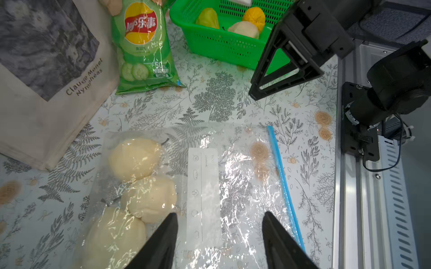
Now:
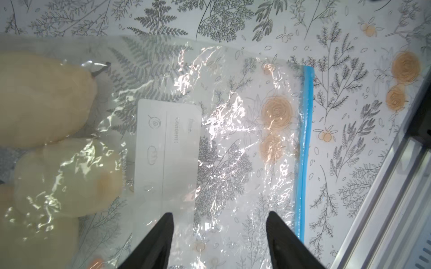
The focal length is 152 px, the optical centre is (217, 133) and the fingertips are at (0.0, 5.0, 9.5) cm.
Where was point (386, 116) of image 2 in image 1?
[323, 143]
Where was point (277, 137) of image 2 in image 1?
[262, 164]
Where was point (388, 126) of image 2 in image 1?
[327, 149]
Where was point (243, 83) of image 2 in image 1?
[236, 139]
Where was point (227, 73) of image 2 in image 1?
[227, 135]
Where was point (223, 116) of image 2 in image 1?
[229, 157]
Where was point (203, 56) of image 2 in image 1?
[213, 129]
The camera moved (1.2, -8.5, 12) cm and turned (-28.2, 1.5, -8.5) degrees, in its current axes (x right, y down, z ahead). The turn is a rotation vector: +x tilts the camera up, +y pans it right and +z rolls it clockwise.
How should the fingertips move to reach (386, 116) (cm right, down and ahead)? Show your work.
In image 1: (323, 143)
Lens distortion: small
Corrected for the turn = (323, 143) rotated by (28.2, -1.5, 8.5) degrees = (327, 82)
Shift in x = 327 - 386 = -59 px
Pixels from centre = 327 - 217 = 110 px
Depth = (focal length · move right - pixels from centre · move ahead) / shift = (152 · 1.2 - 110 · 12) / (-59) = (182.4 - 1320) / (-59) = -1137.6 / (-59) = 19.3 cm
Right of the camera ≈ 21.5 cm
Down from the camera ≈ -2.0 cm
From the fingertips = (right, down, depth) - fingertips = (21.5, -2.0, 19.3) - (0.0, 5.0, 9.5) = (21.5, -7.0, 9.8) cm
Would closing now pinch that exact spot? no
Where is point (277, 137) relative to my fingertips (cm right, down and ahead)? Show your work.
In image 1: (262, 164)
Lens distortion: small
Corrected for the turn = (262, 164) rotated by (28.2, -1.5, 8.5) degrees = (259, 94)
Shift in y = 94 - 137 = -43 px
Pixels from centre = 94 - 133 = -39 px
Depth = (focal length · move down - pixels from centre · move ahead) / shift = (152 · (-8.5) - (-39) · 12) / (-43) = (-1292 - (-468)) / (-43) = -824 / (-43) = 19.2 cm
Right of the camera = (x - centre x) · depth / focal length = (277 - 217) · 19.2 / 152 = 7.6 cm
Down from the camera = (y - centre y) · depth / focal length = (137 - 133) · 19.2 / 152 = 0.5 cm
From the fingertips = (right, down, depth) - fingertips = (7.6, 0.5, 19.2) - (0.0, 5.0, 9.5) = (7.6, -4.5, 9.7) cm
Would closing now pinch that exact spot? no
